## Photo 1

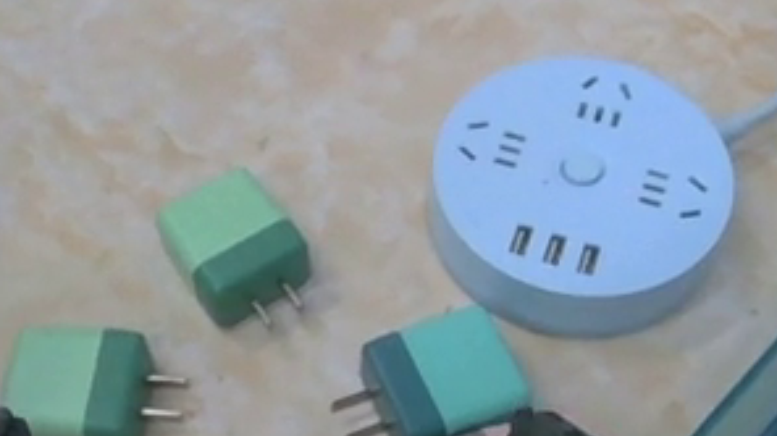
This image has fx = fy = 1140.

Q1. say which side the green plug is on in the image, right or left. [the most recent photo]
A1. Left.

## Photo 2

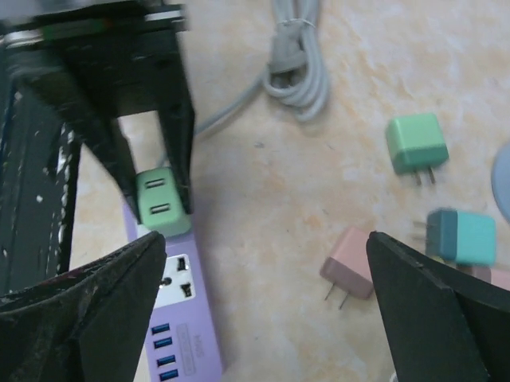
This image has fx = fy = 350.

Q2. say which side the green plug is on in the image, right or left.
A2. Left.

